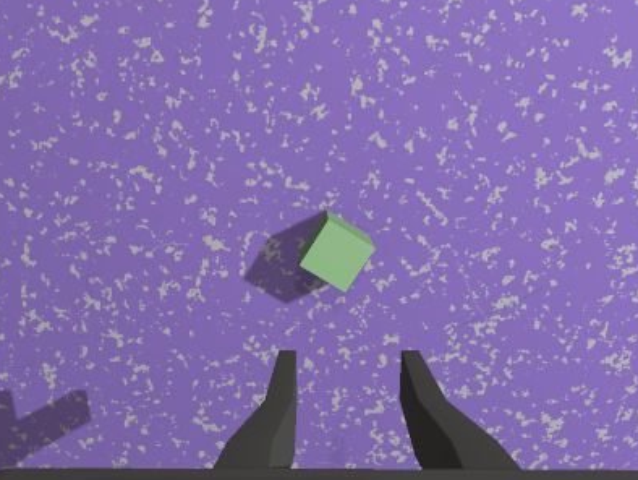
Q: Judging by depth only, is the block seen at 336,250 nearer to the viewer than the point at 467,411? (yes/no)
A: yes
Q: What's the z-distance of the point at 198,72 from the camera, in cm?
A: Somewhere near 26.3 cm.
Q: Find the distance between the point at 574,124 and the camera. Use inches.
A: Approximately 10.8 in.
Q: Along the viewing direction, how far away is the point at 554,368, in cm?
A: I'd estimate 30.3 cm.
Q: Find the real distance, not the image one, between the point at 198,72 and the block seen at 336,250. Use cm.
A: Roughly 10.1 cm.
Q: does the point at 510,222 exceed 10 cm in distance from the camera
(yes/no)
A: yes
